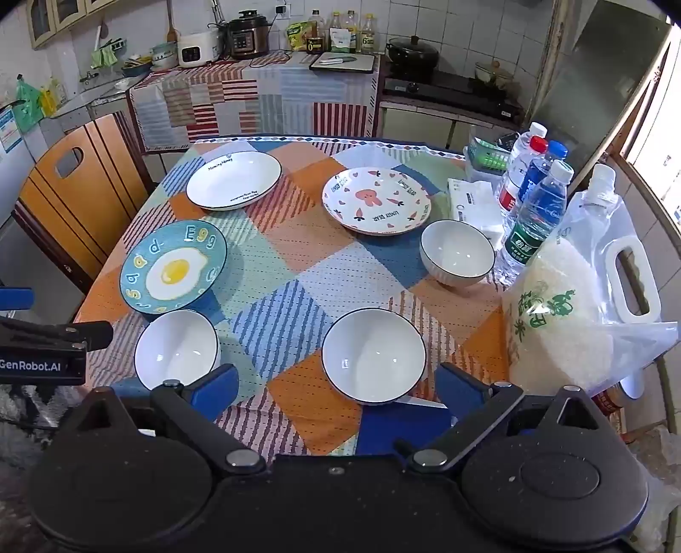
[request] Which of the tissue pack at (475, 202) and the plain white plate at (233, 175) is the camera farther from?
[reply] It's the plain white plate.
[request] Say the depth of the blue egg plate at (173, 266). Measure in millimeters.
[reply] Estimated at 488 millimeters.
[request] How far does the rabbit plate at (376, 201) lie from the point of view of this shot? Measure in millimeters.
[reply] Around 582 millimeters.
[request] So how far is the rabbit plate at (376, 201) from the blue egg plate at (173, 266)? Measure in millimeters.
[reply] About 387 millimeters, straight-line.
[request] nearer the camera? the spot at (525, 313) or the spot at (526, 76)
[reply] That would be the spot at (525, 313).
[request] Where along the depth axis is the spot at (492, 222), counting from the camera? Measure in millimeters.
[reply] It's roughly 491 millimeters from the lens.
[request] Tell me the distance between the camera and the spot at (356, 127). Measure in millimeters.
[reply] It's about 1371 millimeters away.
